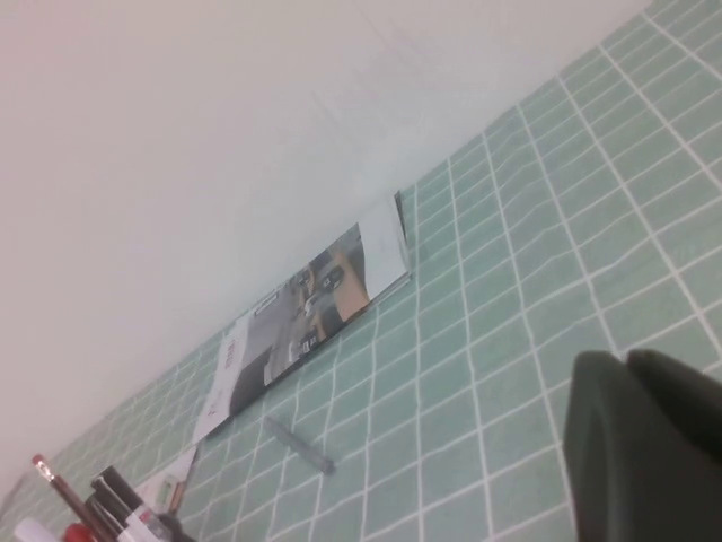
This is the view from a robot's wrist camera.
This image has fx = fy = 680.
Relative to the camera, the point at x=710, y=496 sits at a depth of 2.8 inches.
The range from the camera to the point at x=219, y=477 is 25.2 inches.
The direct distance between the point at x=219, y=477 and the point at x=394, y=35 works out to 18.9 inches.
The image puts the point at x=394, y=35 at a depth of 28.5 inches.
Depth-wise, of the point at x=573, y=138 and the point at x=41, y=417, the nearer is the point at x=573, y=138.
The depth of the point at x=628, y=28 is 27.1 inches.
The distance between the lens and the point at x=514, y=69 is 29.0 inches.
